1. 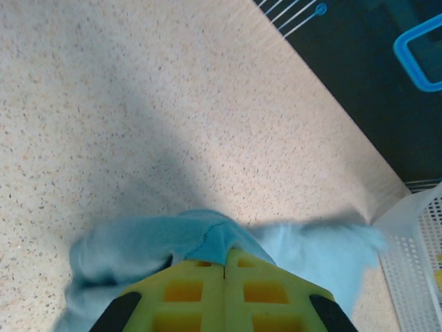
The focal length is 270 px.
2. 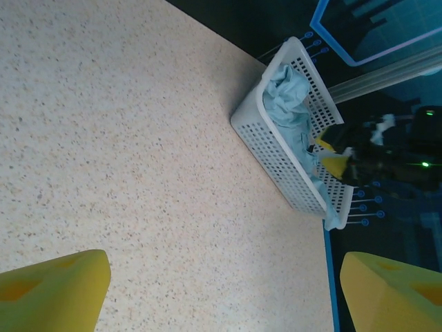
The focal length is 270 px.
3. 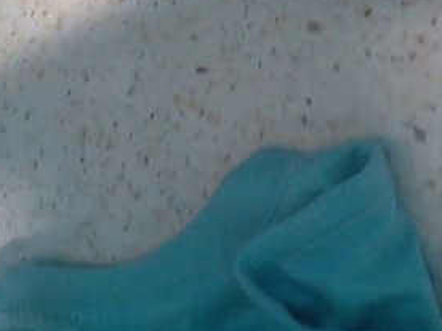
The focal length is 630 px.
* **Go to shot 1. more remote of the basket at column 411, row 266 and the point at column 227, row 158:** The basket at column 411, row 266
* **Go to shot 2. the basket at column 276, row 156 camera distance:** 48.1 cm
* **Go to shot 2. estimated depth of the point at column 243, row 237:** 48.6 cm
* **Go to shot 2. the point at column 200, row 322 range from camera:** 39.0 cm
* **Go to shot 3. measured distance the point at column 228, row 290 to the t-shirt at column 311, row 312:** 3.2 cm
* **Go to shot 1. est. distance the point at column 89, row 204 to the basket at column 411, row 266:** 56.4 cm
